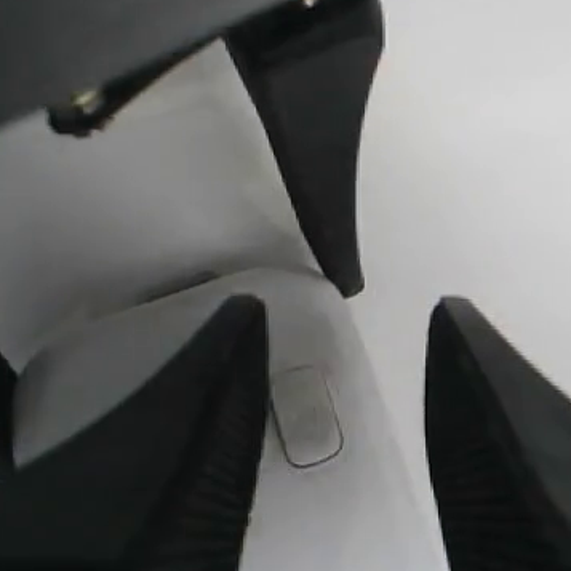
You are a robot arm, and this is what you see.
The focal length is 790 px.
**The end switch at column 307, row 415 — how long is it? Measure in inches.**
That's around 0.7 inches.

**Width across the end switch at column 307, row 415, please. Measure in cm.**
1.2 centimeters

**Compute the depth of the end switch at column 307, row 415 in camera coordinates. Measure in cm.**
Maybe 15.6 centimeters.

